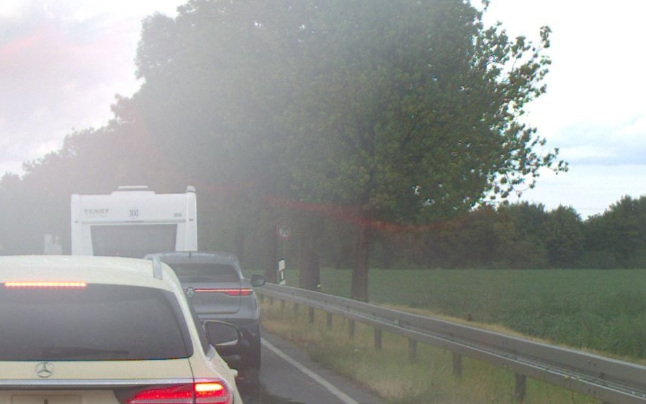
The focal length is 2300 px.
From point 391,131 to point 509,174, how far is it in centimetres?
347

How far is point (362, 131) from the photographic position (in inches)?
2639

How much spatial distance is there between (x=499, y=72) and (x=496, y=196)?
16.4ft

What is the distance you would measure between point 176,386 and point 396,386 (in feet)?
48.5

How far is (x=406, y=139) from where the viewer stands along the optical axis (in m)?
68.2

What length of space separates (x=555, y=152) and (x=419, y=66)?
15.3 feet

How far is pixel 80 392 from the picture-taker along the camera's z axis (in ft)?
31.1

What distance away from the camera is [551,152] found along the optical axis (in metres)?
67.4

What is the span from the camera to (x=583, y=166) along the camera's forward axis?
6684 cm

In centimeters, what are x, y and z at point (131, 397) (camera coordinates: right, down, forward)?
(-81, 82, 964)

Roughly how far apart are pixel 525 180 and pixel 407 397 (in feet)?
139

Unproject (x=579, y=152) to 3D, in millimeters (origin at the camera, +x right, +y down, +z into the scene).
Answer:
(7467, -1419, 67413)

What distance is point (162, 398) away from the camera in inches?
380

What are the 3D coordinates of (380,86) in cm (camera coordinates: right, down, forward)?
(151, -307, 6183)

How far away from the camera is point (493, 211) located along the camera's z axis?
207ft

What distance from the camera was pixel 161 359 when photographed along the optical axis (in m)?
9.65

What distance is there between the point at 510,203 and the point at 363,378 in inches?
1601

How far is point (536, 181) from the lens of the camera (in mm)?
64528
